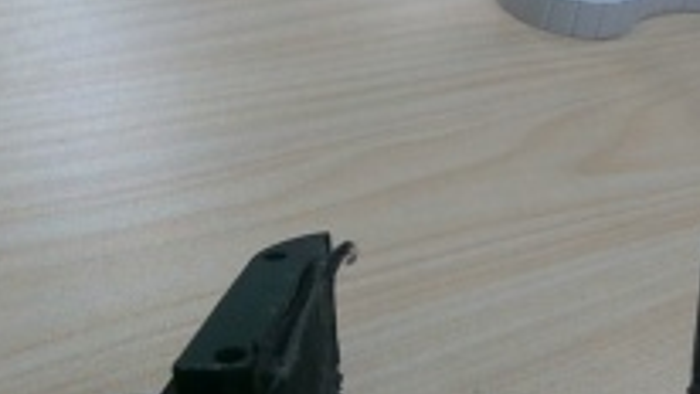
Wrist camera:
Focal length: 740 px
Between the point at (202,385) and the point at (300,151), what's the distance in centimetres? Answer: I get 14.5 centimetres.
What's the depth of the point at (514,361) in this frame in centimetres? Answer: Estimated at 16.1 centimetres.
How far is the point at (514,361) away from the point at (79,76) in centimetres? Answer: Around 15.3 centimetres.
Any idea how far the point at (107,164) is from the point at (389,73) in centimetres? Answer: roughly 9.5 centimetres
